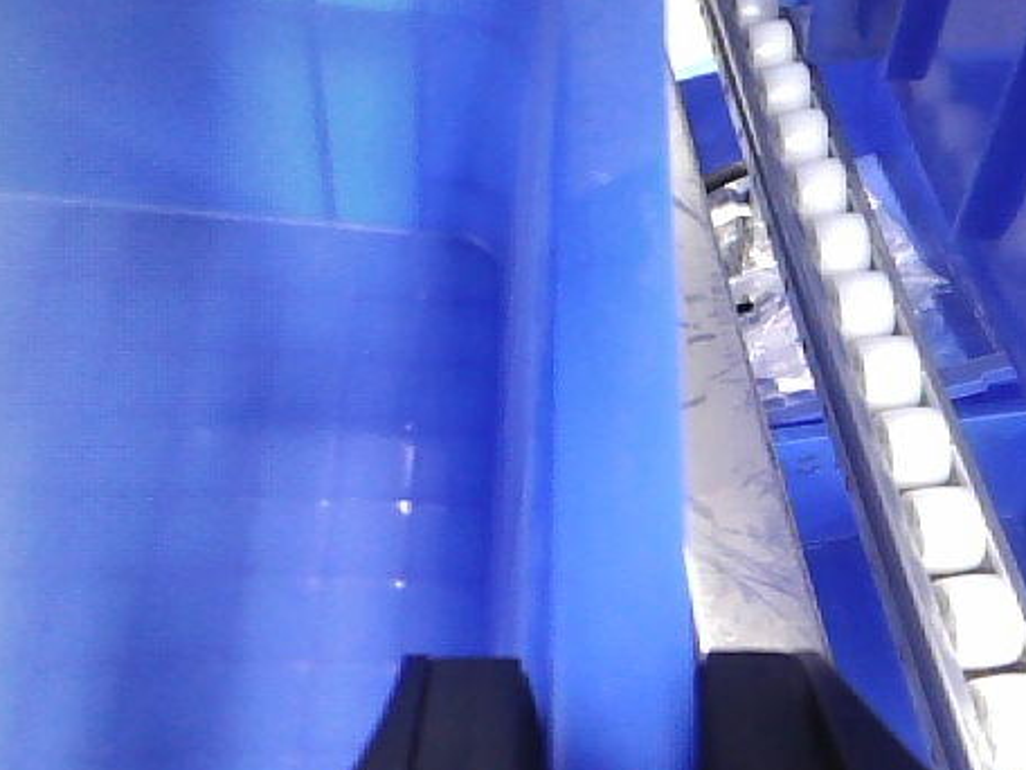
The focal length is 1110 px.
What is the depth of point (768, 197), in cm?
52.4
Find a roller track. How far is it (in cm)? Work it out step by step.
Pixel: (894, 417)
Edges: (843, 459), (956, 415)
Span in the image = sqrt((956 - 843)**2 + (459 - 415)**2) = 121 px
Real span ~ 4.5 cm
Distance = focal length * real span / span in the image = 1110 * 4.5 / 121 = 41.3 cm
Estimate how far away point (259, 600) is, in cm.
28.0
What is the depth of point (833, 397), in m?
0.443
